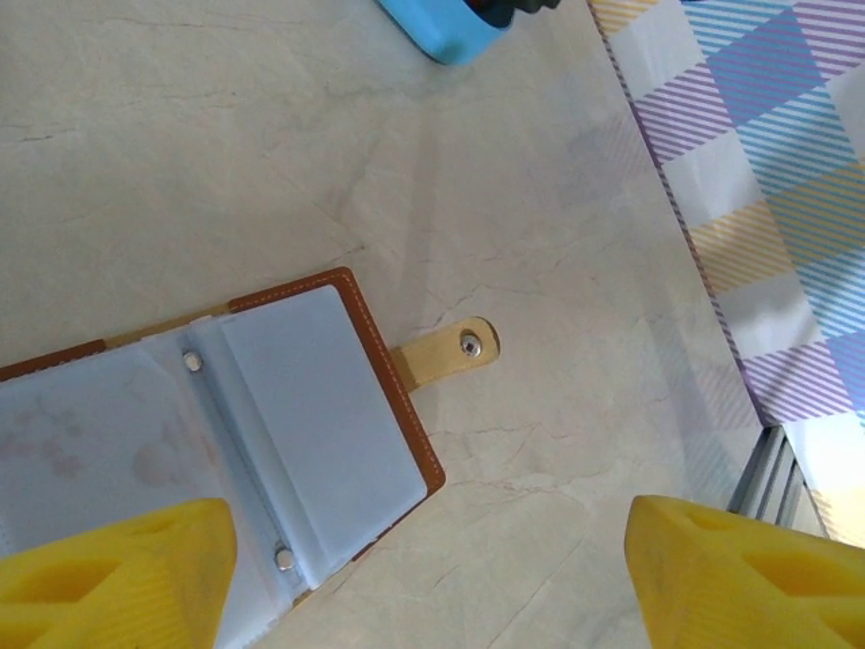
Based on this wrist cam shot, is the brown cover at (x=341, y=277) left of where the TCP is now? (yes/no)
yes
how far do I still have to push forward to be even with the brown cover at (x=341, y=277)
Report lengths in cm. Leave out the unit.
14.3
